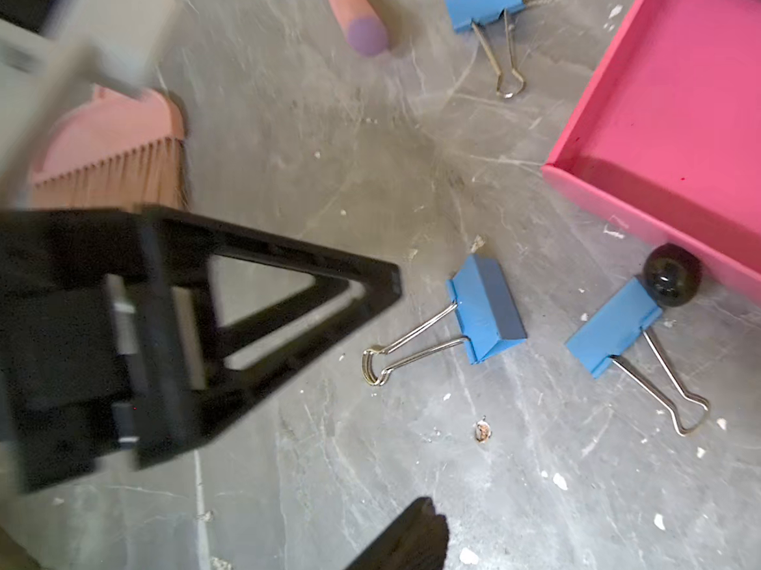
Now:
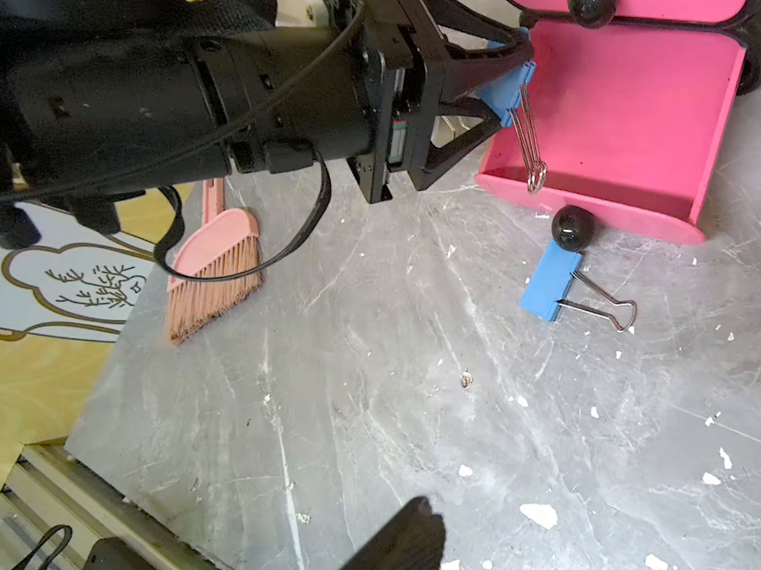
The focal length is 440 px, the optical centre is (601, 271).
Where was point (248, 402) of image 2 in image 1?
hidden
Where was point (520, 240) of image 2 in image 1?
[579, 258]
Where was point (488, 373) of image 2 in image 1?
[514, 430]
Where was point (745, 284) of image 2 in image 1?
out of view
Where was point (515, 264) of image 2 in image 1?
[569, 290]
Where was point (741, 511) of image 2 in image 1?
out of view
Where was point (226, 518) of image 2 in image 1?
[101, 539]
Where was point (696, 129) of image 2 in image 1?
out of view
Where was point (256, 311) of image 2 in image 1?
hidden
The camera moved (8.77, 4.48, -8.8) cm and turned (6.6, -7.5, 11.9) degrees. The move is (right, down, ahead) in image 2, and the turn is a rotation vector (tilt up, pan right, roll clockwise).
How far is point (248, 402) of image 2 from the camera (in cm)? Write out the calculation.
In image 1: hidden, so can't triangulate
Depth by eye ≈ 39.7 cm
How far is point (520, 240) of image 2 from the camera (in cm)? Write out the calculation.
In image 1: (579, 258)
Lens distortion: small
Without the rotation = (579, 258) rotated by (-6.6, 7.5, -11.9) degrees = (639, 307)
Parallax in x = 639 − 520 = 119 px
Pixels from centre = 639 − 601 = 38 px
Depth = (focal length × move right − pixels from centre × move ahead) / parallax = (440 × 8.77 − 38 × (-8.8)) / 119 = (3858.8 − (-334.4)) / 119 = 4193.2 / 119 = 35.2 cm
